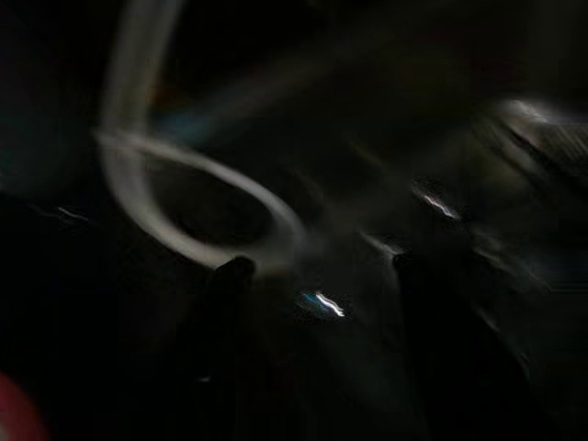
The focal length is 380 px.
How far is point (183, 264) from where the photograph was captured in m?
0.239

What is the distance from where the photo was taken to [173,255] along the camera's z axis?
240 millimetres

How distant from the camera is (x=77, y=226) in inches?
10.46

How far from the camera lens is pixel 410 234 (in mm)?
349

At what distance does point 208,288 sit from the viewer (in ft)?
0.306

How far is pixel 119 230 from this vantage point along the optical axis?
254 millimetres

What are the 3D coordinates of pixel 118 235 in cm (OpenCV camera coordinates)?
(-12.1, 1.5, 25.1)

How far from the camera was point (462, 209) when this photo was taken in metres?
0.369

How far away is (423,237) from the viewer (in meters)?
0.345

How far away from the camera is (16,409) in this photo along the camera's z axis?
14.8cm
